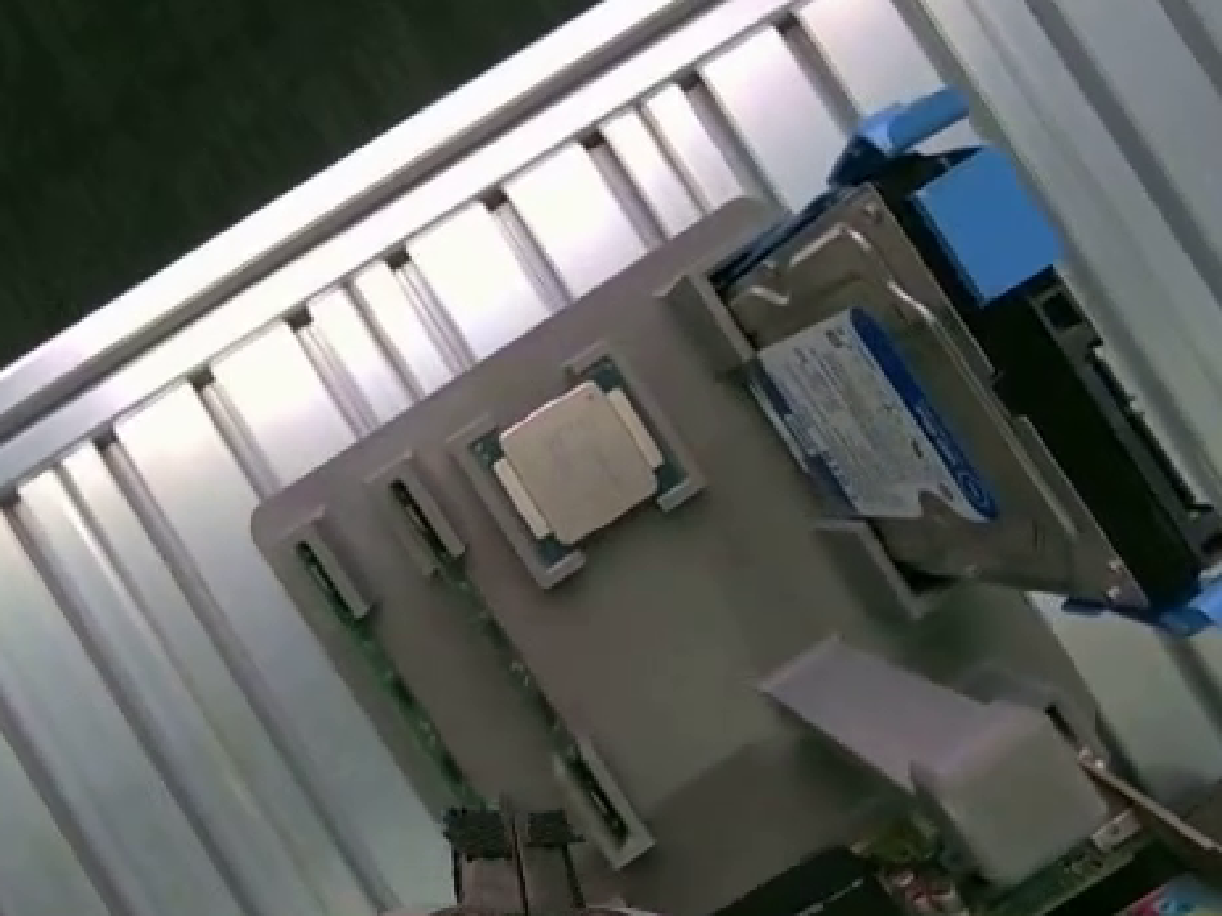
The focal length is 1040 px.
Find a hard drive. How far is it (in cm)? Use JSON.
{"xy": [927, 370], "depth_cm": 22.5}
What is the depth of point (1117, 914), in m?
0.33
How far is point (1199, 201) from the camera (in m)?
0.36
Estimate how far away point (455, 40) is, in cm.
121.2
